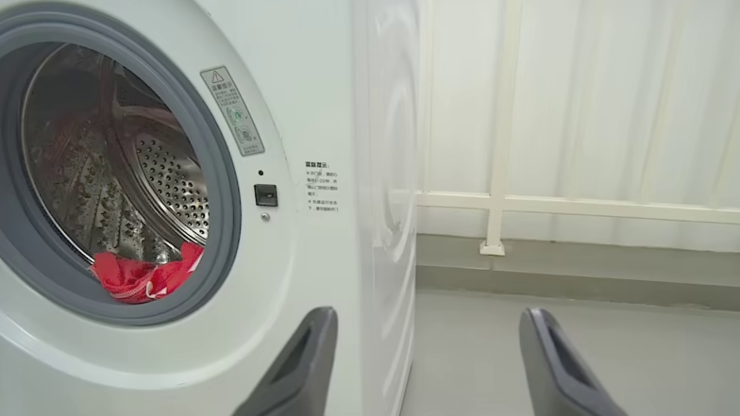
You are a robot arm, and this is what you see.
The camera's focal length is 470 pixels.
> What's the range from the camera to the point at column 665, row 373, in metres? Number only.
0.910
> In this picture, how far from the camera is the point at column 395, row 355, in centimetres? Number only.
71.3
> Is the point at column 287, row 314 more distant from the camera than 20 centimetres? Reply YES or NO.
YES
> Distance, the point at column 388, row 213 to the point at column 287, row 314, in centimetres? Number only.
19.0
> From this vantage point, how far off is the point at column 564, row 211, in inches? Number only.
53.5
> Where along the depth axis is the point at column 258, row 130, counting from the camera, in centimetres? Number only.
47.2
